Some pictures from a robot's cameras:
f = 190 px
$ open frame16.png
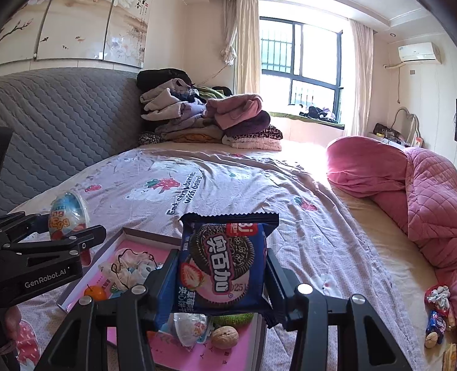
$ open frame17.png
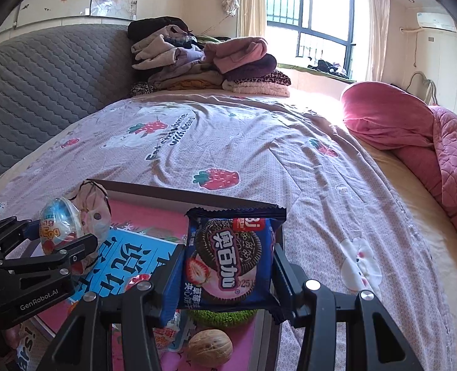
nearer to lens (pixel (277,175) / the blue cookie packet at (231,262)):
The blue cookie packet at (231,262)
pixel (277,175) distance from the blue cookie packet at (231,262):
0.248 m
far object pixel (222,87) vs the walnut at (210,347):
Pixel (222,87)
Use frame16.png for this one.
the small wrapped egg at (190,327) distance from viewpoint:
0.166 m
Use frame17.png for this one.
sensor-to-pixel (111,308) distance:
0.059 m
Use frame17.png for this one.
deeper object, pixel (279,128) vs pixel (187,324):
Pixel (279,128)
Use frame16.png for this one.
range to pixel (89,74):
0.734 m
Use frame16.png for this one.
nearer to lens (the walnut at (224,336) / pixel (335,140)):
The walnut at (224,336)
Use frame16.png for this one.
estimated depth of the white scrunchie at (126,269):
0.230 m
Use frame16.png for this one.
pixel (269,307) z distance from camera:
0.081 m
